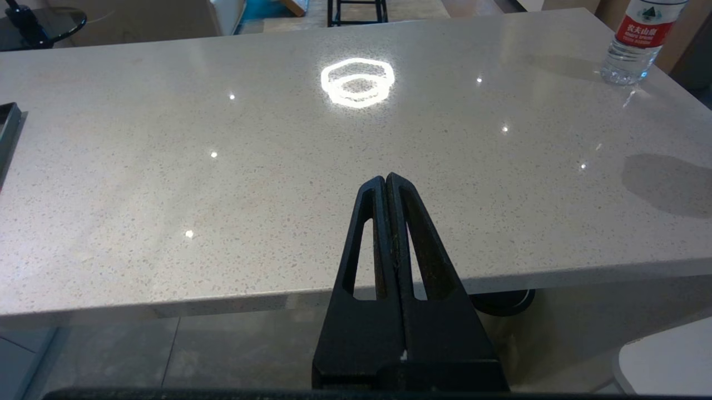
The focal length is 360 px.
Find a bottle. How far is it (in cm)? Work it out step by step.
Location: (638, 31)
Edges: (619, 25), (660, 48)
Size in the image = sqrt((660 - 619)^2 + (48 - 25)^2) = 47 px
Physical size ≈ 6.5 cm
Depth = focal length * physical size / size in the image = 360 * 6.5 / 47 = 49.8 cm
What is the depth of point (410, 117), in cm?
51.3
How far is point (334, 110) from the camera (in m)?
0.53
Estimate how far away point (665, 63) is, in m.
1.86
